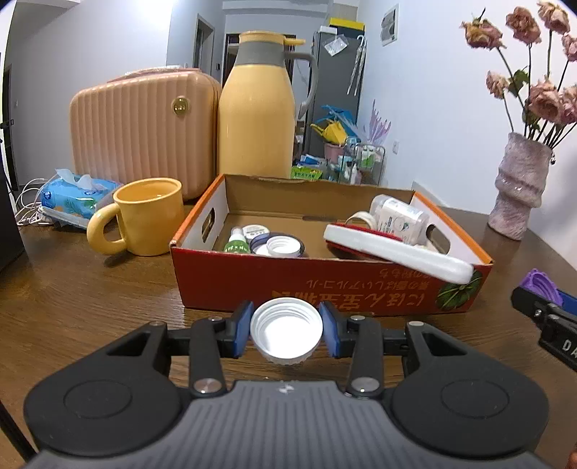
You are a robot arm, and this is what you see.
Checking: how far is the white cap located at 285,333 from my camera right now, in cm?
13.9 cm
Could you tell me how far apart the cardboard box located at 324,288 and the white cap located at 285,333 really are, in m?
0.100 m
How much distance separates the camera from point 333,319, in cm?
11.8 cm
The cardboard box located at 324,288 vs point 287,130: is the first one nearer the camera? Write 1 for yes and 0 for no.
1
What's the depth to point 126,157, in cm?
40.5 cm
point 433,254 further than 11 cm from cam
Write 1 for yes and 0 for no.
1
